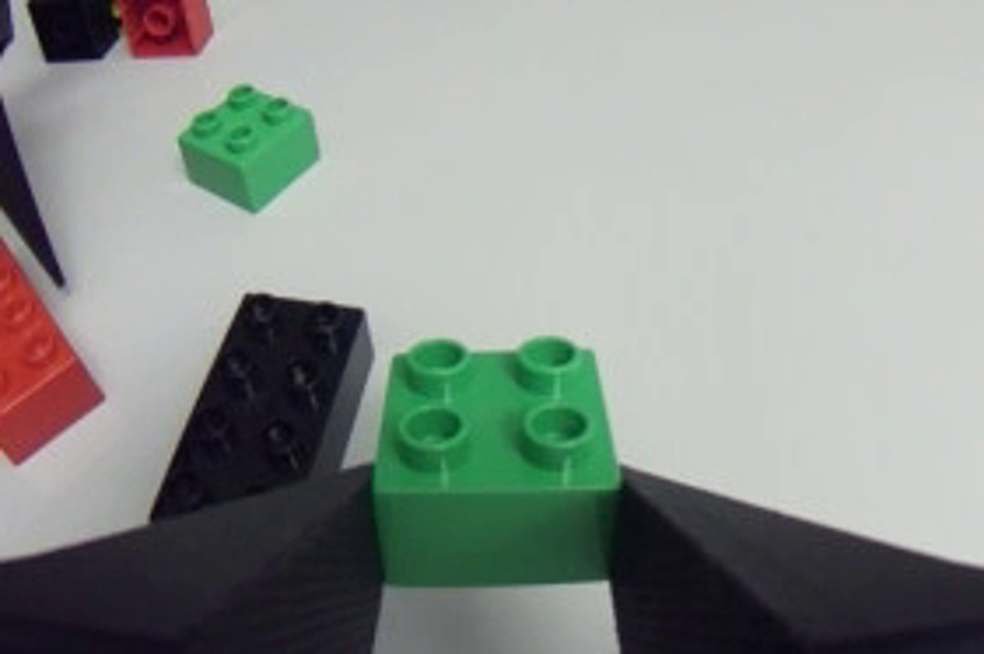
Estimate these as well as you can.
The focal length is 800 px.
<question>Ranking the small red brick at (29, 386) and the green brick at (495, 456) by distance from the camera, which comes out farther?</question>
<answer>The small red brick, by depth.</answer>
